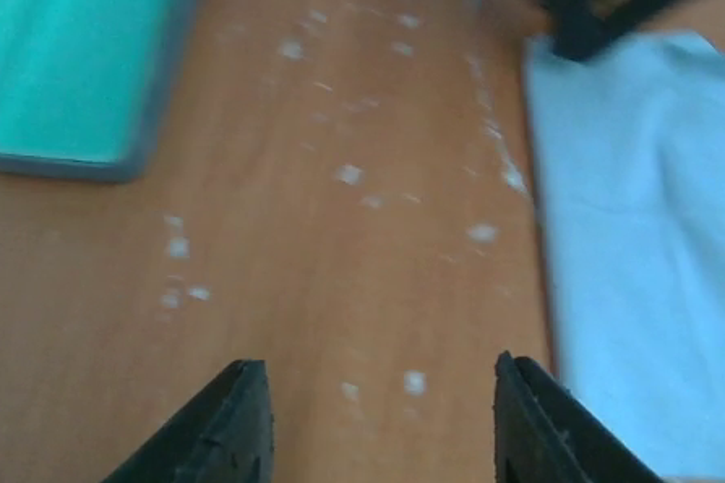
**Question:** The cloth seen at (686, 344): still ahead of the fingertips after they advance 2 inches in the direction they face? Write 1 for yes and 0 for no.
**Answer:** 1

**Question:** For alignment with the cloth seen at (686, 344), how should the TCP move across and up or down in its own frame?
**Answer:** 3.3 inches to the right and 1.8 inches down

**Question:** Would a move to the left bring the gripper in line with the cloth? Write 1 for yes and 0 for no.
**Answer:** 0

